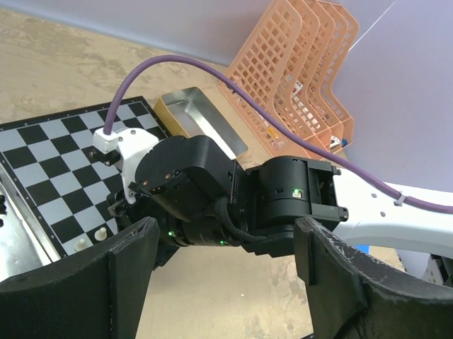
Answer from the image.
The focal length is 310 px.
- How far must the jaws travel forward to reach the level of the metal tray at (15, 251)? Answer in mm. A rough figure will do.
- 103mm.
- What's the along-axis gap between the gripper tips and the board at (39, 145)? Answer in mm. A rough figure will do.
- 256mm.
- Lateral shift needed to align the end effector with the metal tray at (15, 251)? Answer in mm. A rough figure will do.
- Left: 286mm.
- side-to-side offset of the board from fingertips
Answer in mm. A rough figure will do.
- Left: 303mm.
